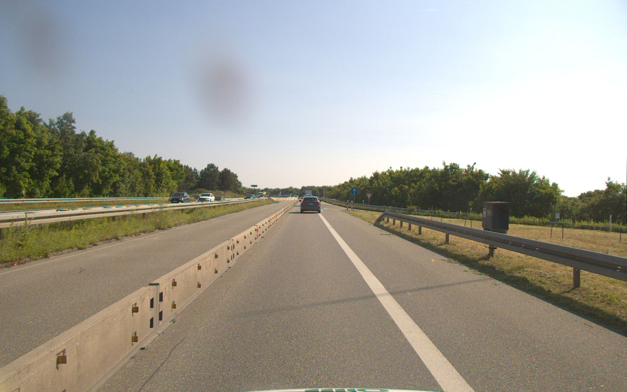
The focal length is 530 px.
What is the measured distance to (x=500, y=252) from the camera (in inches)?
545

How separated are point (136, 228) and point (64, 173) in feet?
143

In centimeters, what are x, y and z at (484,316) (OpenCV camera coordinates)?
(213, 152, 676)

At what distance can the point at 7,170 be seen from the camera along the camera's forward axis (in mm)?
45325

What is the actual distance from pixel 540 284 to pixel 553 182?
1966 inches

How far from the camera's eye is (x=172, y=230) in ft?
73.8

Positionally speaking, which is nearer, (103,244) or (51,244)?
(51,244)

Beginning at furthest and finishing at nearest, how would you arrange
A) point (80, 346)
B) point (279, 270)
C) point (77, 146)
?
point (77, 146) → point (279, 270) → point (80, 346)

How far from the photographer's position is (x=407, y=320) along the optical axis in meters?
6.51

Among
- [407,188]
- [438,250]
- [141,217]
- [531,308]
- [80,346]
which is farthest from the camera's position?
[407,188]

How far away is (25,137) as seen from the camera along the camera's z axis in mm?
47303

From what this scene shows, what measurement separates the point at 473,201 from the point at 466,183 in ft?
7.76

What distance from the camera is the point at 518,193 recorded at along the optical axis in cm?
5367

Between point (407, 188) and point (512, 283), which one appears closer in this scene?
point (512, 283)

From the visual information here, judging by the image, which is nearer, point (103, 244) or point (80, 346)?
point (80, 346)

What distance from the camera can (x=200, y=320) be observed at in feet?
20.9

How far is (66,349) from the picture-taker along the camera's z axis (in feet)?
11.1

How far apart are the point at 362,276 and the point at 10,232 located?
29.9ft

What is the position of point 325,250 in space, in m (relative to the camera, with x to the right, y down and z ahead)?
(0.19, 1.55, 14.89)

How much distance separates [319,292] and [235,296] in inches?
52.1

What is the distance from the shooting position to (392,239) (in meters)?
18.8

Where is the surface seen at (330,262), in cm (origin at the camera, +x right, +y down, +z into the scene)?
(27, 153, 1221)

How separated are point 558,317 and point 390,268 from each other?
4664 mm
